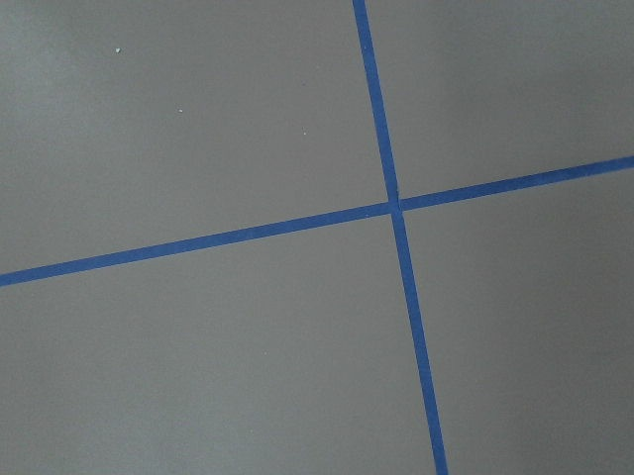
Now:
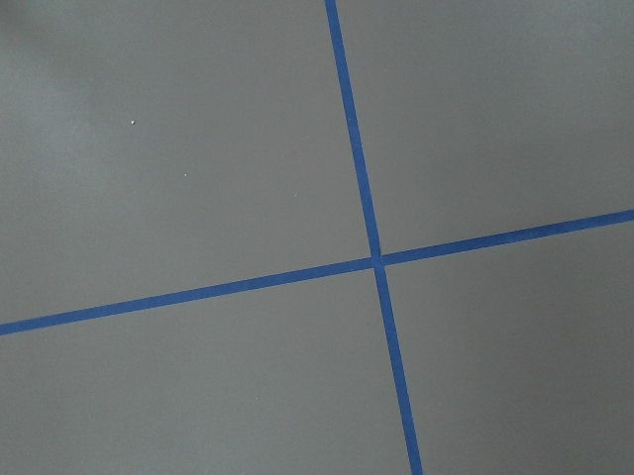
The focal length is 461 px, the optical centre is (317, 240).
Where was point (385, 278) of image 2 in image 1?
[403, 224]
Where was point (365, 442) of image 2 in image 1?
[380, 397]
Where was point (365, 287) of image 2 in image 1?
[381, 234]
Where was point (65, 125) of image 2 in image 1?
[41, 53]
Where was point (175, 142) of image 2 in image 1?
[168, 72]
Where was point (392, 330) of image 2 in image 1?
[410, 279]
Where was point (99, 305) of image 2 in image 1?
[90, 256]
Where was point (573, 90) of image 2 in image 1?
[612, 15]
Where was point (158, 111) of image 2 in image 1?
[146, 37]
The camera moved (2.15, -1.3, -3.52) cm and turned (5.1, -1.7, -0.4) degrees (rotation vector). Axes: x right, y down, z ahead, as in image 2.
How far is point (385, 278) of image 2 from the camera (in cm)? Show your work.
Same point in image 1: (403, 224)
Lens distortion: small
Corrected for the turn = (403, 224) rotated by (-5.1, 1.7, 0.4) degrees = (417, 266)
Disparity in x = 417 - 385 = 32 px
Pixels from centre = 417 - 317 = 100 px
Depth = (focal length · move right - pixels from centre · move ahead) / disparity = (461 · 2.15 - 100 · (-3.52)) / 32 = (991.15 - (-352)) / 32 = 1343.15 / 32 = 42.0 cm
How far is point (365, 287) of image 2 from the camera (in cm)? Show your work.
Same point in image 1: (381, 234)
Lens distortion: small
Corrected for the turn = (381, 234) rotated by (-5.1, 1.7, 0.4) degrees = (395, 276)
Disparity in x = 395 - 365 = 30 px
Pixels from centre = 395 - 317 = 78 px
Depth = (focal length · move right - pixels from centre · move ahead) / disparity = (461 · 2.15 - 78 · (-3.52)) / 30 = (991.15 - (-274.56)) / 30 = 1265.71 / 30 = 42.2 cm
